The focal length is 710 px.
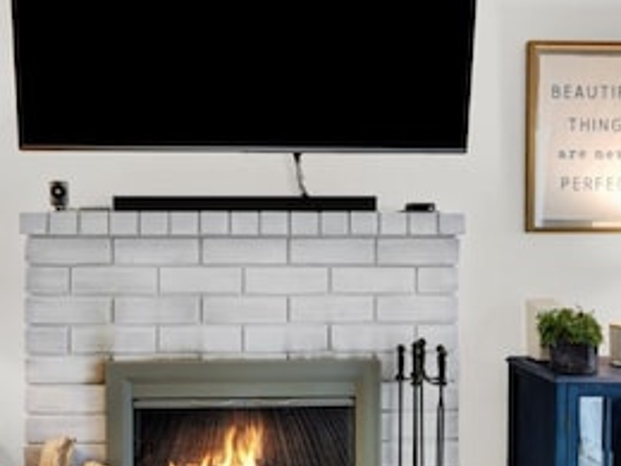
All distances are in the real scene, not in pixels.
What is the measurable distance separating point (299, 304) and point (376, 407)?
413mm

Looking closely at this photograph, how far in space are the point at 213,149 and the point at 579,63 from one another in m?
1.33

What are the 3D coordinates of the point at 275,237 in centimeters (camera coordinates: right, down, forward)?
(-12, 2, 235)

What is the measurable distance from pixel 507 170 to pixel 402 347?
2.40ft

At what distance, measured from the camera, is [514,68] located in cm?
253

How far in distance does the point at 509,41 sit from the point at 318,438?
4.95ft

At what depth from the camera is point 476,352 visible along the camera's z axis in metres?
2.51

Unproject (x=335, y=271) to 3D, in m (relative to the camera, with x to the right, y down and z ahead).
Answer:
(0.08, 0.13, 2.38)

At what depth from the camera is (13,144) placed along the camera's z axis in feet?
7.59

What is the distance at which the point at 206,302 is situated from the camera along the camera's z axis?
2320 mm

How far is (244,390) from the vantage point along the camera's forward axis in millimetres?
2270

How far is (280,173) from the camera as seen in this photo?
2.42 metres

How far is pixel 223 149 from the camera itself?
2114 millimetres

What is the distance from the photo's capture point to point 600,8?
2570 millimetres

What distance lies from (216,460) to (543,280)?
4.21 ft

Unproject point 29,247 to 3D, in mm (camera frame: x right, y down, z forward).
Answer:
(-924, 49, 2239)

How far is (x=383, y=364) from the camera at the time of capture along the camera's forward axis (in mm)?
2397

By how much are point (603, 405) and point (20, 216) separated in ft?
6.19
